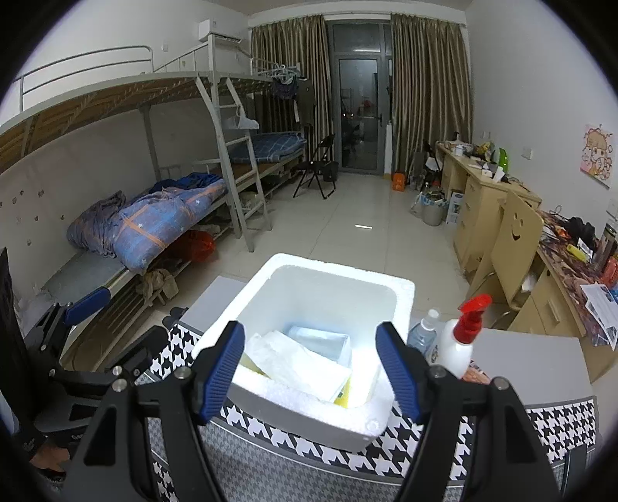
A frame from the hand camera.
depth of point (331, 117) ~313 centimeters
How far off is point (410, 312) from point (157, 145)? ~271 centimeters
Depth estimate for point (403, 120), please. ~270 centimeters
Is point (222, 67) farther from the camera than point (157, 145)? Yes
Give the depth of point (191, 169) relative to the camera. ~209 centimeters
